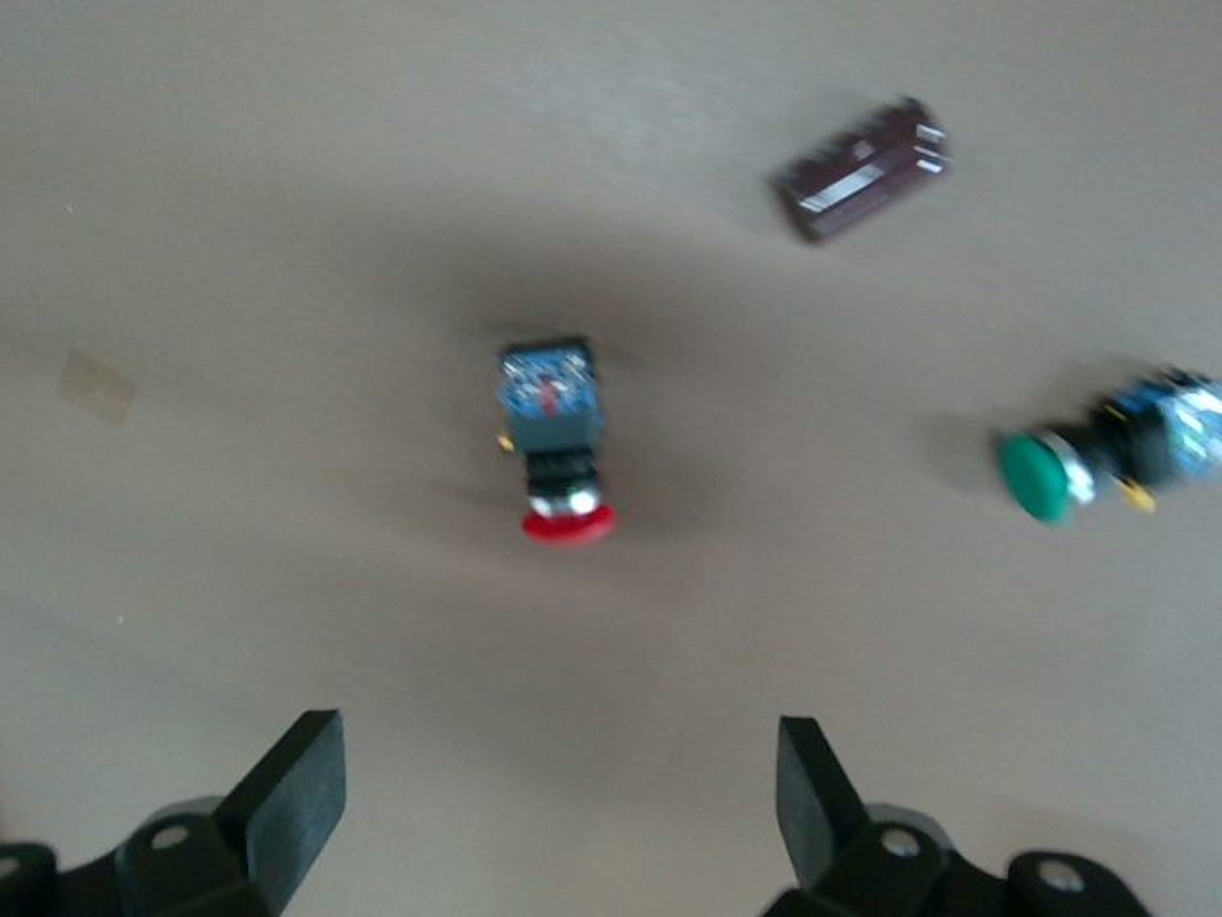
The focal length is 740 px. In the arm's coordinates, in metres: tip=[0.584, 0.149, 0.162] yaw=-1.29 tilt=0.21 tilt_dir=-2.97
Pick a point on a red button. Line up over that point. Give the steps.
Red button: pixel (552, 442)
Where the gripper would land: (593, 500)
Gap right in the image ~ -0.015 m
Gap up in the image ~ 0.025 m
Image right, in the arm's axes = (cos(yaw), sin(yaw)) = (cos(-1.29), sin(-1.29)) = (0.277, -0.961)
Image up, in the arm's axes = (-sin(yaw), cos(yaw)) = (0.961, 0.277)
Move = gap right * image right + gap up * image up = -0.015 * (0.277, -0.961) + 0.025 * (0.961, 0.277) = (0.020, 0.021) m
New position = tip + move = (0.584, 0.149) + (0.020, 0.021) = (0.604, 0.170) m
Distance to move = sqrt(0.020**2 + 0.021**2) = 0.029 m
Lined up already (within 0.02 m)? 0.029 >= 0.02, so no
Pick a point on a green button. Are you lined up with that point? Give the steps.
Green button: pixel (1089, 459)
Where the gripper would land: (593, 500)
Gap right in the image ~ 0.192 m
Gap up in the image ~ 0.017 m
Image right, in the arm's axes = (cos(yaw), sin(yaw)) = (cos(-1.29), sin(-1.29)) = (0.277, -0.961)
Image up, in the arm's axes = (-sin(yaw), cos(yaw)) = (0.961, 0.277)
Move = gap right * image right + gap up * image up = 0.192 * (0.277, -0.961) + 0.017 * (0.961, 0.277) = (0.070, -0.180) m
New position = tip + move = (0.584, 0.149) + (0.070, -0.180) = (0.654, -0.031) m
Distance to move = sqrt(0.070**2 + (-0.180)**2) = 0.193 m
Lined up (within 0.02 m)? 0.193 >= 0.02, so no
